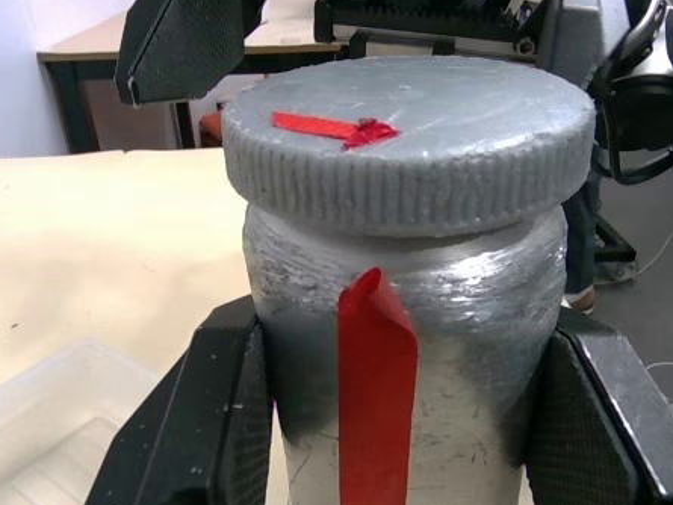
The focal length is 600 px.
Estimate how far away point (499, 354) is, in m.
0.072
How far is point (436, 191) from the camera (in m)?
0.061
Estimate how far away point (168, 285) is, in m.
0.457
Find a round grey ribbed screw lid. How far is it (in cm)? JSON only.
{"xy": [493, 144], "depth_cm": 6.2}
